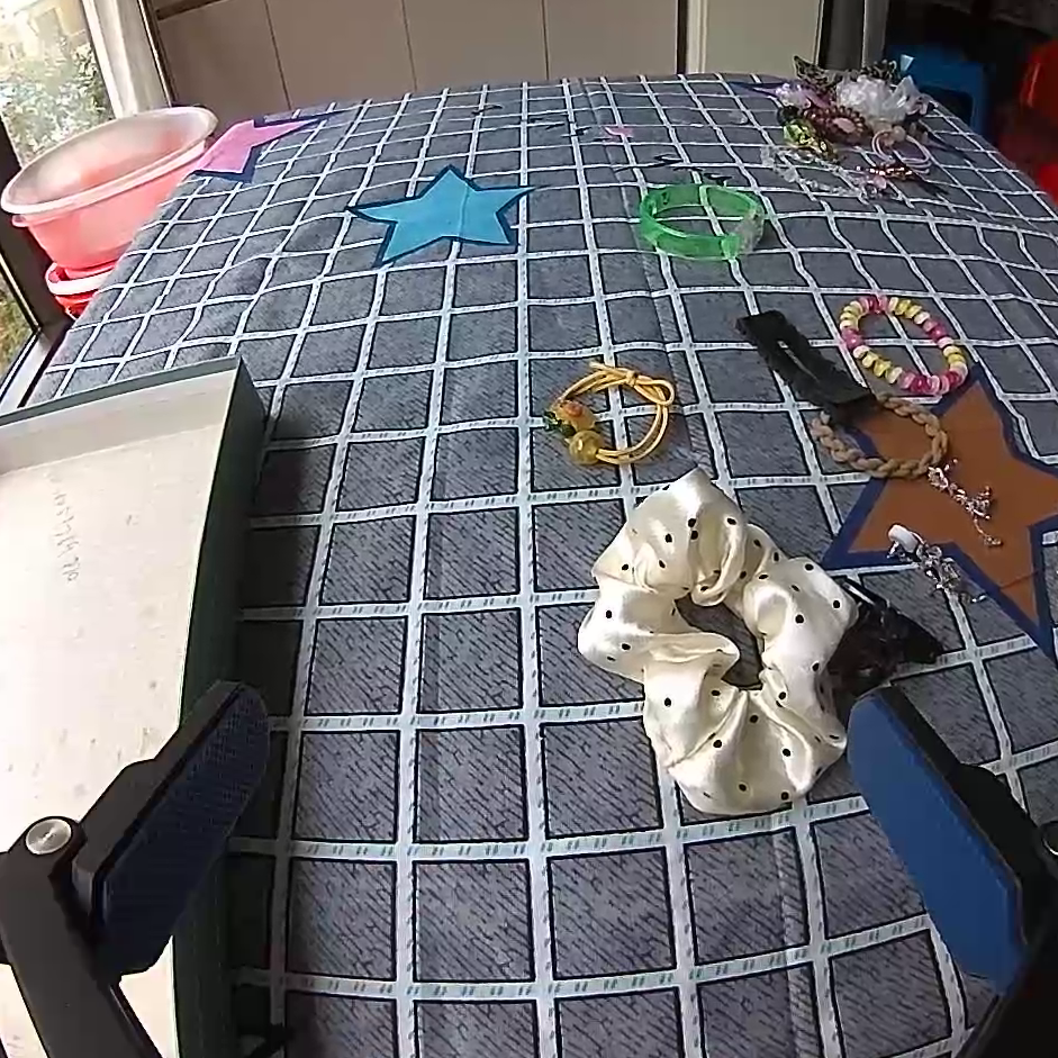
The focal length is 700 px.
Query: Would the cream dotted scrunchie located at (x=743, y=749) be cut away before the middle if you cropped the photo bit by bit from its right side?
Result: Yes.
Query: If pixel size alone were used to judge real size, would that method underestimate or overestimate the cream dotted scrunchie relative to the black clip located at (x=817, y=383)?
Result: Overestimate.
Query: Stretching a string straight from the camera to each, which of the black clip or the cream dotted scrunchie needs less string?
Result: The cream dotted scrunchie.
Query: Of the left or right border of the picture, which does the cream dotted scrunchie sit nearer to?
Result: Right.
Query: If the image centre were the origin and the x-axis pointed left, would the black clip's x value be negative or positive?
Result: Negative.
